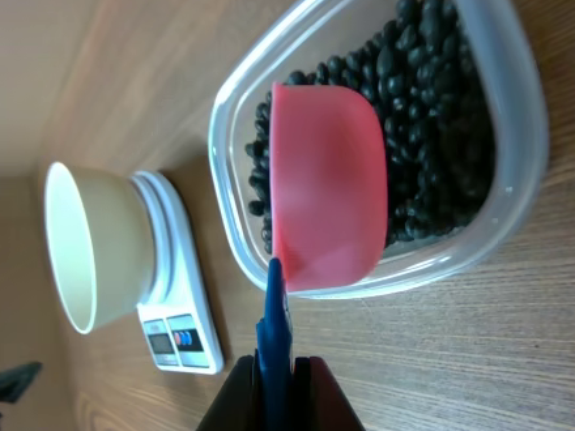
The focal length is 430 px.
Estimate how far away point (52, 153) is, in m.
0.851
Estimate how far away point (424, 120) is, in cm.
16.3
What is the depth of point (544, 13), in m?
0.169
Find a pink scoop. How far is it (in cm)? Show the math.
Pixel: (328, 143)
Endpoints: (324, 86), (332, 287)
Span in pixels = sqrt((332 - 324)**2 + (287 - 86)**2) = 201 px
Physical span ~ 6.6 cm
Distance = focal length * physical span / span in pixels = 430 * 6.6 / 201 = 14.1 cm
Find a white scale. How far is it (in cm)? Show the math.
Pixel: (174, 310)
Endpoints: (139, 171), (189, 371)
Span in pixels = sqrt((189 - 139)**2 + (371 - 171)**2) = 206 px
Physical span ~ 21.4 cm
Distance = focal length * physical span / span in pixels = 430 * 21.4 / 206 = 44.7 cm
